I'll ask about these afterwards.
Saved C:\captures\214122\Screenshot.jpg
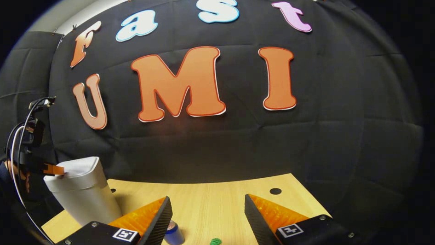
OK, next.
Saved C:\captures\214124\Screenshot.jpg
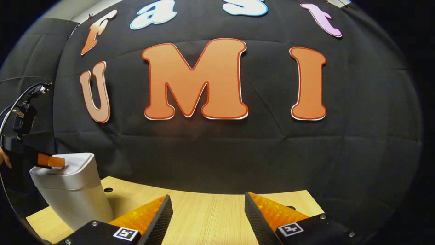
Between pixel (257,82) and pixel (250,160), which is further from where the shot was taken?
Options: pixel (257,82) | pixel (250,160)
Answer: pixel (250,160)
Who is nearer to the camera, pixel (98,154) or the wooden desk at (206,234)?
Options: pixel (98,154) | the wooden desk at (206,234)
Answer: the wooden desk at (206,234)
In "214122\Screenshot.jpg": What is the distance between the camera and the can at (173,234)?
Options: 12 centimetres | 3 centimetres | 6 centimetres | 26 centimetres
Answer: 26 centimetres
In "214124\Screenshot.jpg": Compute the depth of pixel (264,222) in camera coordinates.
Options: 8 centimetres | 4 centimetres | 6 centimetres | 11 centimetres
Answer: 8 centimetres
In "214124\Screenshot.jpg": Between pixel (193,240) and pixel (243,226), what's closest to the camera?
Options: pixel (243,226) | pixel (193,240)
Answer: pixel (193,240)
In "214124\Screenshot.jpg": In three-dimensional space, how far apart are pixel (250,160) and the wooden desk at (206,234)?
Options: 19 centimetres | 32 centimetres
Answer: 32 centimetres
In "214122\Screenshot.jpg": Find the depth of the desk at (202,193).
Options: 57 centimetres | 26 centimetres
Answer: 57 centimetres
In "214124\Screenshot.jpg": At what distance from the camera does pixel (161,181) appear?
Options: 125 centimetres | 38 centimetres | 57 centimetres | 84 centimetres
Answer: 57 centimetres
